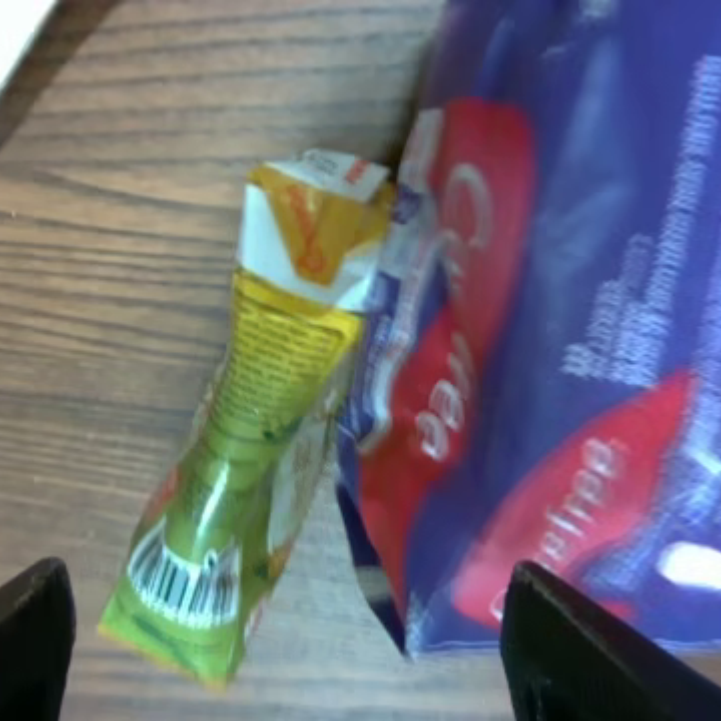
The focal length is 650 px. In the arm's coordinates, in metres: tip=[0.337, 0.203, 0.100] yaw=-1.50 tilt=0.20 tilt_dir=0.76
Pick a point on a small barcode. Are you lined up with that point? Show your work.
Small barcode: pixel (185, 589)
Going straight down, the gripper lands at: (320, 427)
Gap right in the picture: about -0.031 m
Gap up in the picture: about -0.038 m
Picture right, in the arm's axes = (cos(yaw), sin(yaw)) = (cos(-1.50), sin(-1.50)) = (0.071, -0.997)
Picture up, in the arm's axes = (-sin(yaw), cos(yaw)) = (0.997, 0.071)
Move = gap right * picture right + gap up * picture up = -0.031 * (0.071, -0.997) + (-0.038) * (0.997, 0.071) = (-0.040, 0.028) m
New position = tip + move = (0.337, 0.203) + (-0.040, 0.028) = (0.297, 0.231) m
Distance to move = sqrt((-0.040)^2 + 0.028^2) = 0.049 m
Lined up (within 0.02 m)? 0.049 >= 0.02, so no
